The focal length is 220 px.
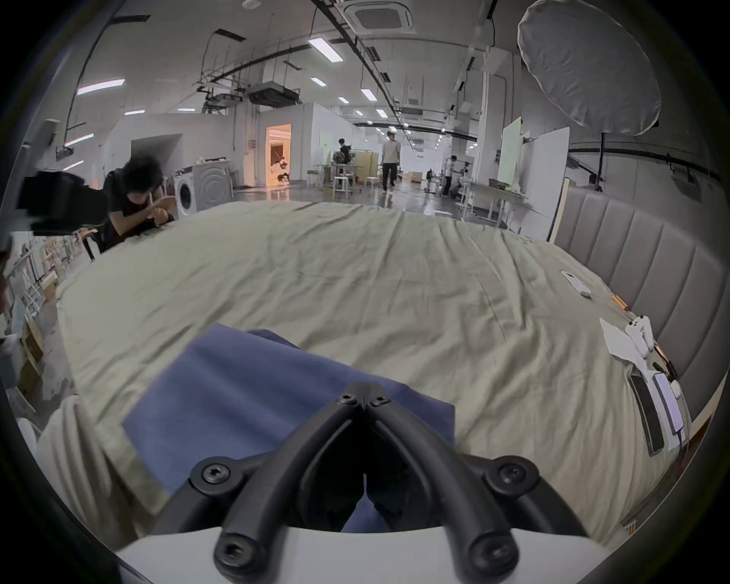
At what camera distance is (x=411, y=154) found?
6031 mm

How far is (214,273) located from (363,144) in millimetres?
7732

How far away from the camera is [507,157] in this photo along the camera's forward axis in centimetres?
295.6

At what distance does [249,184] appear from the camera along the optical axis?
19.923 ft

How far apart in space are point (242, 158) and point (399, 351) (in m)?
7.970

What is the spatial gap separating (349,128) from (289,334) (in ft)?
26.852

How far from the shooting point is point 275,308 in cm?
27.2

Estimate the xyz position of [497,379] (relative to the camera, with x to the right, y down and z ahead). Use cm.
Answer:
(14.6, 9.6, 19.6)

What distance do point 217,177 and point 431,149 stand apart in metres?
6.336

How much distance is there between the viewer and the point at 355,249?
18.39 inches

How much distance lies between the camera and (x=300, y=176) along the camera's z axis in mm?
6247

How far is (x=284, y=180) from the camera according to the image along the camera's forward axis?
6.438 metres

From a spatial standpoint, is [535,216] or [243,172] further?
[243,172]

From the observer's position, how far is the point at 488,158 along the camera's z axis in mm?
4193

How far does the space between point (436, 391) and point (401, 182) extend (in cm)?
702.6

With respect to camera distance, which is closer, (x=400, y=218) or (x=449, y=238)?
(x=449, y=238)

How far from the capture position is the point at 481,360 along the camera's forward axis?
221mm

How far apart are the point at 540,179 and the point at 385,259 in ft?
10.929

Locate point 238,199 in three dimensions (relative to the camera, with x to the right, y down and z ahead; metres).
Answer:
(-3.235, -2.387, 4.592)

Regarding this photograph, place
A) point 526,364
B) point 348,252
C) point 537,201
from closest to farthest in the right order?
1. point 526,364
2. point 348,252
3. point 537,201

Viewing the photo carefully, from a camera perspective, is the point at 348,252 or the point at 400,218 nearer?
the point at 348,252

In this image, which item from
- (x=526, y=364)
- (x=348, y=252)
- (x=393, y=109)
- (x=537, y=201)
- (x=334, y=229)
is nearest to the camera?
(x=526, y=364)

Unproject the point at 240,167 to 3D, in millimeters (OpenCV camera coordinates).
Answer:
(-4135, -4147, 5597)
